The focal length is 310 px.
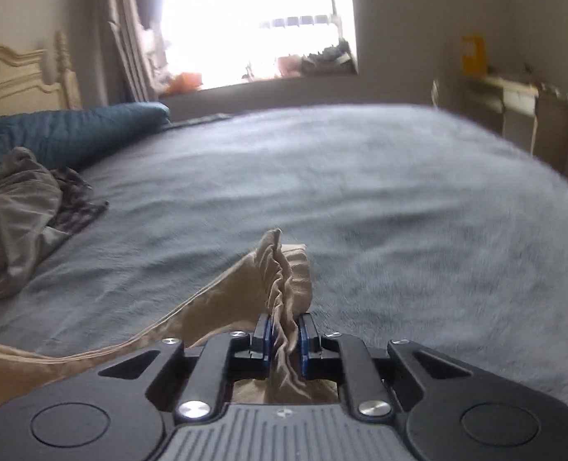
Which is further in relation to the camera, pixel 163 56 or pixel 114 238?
pixel 163 56

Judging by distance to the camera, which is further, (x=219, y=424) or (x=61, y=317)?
(x=61, y=317)

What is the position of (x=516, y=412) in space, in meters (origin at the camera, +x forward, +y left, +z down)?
(0.042, -0.049, 0.037)

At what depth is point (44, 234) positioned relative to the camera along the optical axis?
43.4 centimetres

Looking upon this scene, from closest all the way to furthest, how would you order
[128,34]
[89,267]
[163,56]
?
1. [89,267]
2. [128,34]
3. [163,56]

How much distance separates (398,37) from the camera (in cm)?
151.0

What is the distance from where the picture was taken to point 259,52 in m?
2.091

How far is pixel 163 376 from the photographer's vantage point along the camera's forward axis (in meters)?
0.064

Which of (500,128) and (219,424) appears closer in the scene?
(219,424)

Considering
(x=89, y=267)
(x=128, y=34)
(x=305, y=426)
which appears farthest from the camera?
(x=128, y=34)

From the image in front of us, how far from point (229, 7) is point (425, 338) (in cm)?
245.1

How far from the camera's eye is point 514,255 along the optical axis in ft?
0.892

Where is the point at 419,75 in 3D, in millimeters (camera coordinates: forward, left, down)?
(1596, -824, -968)

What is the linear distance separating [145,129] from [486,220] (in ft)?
4.160

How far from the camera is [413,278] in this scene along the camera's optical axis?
0.883 feet

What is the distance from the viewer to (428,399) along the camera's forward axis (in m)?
0.052

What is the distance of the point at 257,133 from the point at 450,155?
1.710 feet

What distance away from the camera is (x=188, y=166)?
65.9 cm

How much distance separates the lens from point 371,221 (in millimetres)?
367

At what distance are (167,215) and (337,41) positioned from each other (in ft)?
7.075

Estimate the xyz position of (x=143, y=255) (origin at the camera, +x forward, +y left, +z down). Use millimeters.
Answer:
(366, 180, 31)

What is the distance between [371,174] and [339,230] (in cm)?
18.6

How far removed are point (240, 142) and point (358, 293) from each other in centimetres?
62.2
